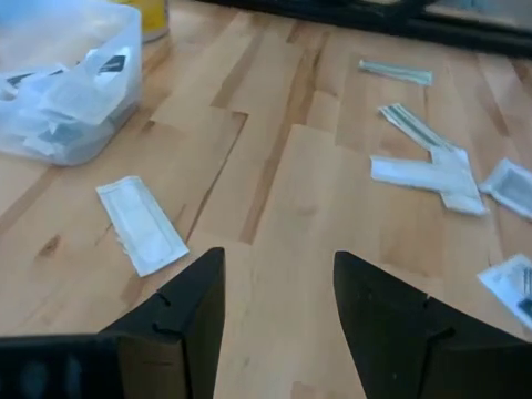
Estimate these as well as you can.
the long pale strip packet located at [151, 239] lateral side vs the fingertips: left
forward gap from the fingertips along the gripper's axis to the long pale strip packet located at [151, 239]: 12.6 cm
